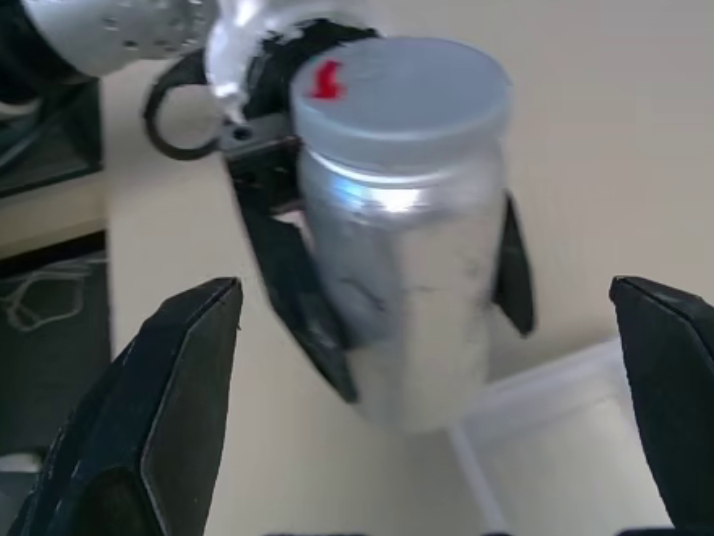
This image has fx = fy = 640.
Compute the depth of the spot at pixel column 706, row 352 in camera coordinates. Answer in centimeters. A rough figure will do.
I'd estimate 9 centimeters.
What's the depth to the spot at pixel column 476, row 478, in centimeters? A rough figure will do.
The camera is 31 centimeters from the spot at pixel column 476, row 478.
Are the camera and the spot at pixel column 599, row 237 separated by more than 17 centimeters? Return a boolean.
True
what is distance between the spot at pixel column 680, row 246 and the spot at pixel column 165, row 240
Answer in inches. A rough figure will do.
Looks like 13 inches.
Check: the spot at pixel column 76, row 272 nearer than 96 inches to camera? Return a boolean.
True
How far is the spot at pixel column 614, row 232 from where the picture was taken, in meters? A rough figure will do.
Around 0.40 meters.
